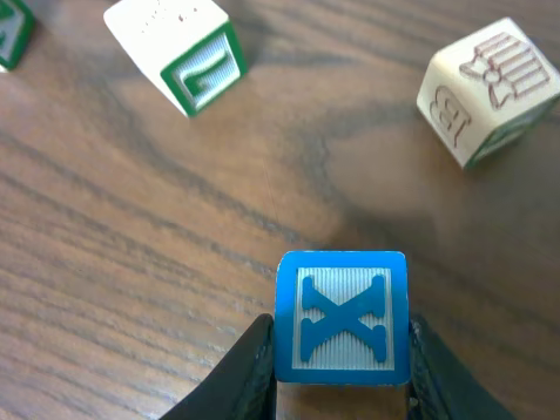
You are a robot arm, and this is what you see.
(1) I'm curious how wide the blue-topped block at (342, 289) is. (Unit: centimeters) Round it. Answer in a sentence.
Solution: The span of the blue-topped block at (342, 289) from edge to edge is 3cm.
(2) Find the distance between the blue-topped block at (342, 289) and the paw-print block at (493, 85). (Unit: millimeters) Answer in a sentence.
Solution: The distance separating the blue-topped block at (342, 289) and the paw-print block at (493, 85) is roughly 75mm.
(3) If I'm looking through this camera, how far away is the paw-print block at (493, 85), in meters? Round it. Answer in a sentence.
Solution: Looking through the camera, the paw-print block at (493, 85) is about 0.11m away.
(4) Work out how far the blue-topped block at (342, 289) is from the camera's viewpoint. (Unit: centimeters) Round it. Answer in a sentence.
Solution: The z-distance from the camera to the blue-topped block at (342, 289) is 9cm.
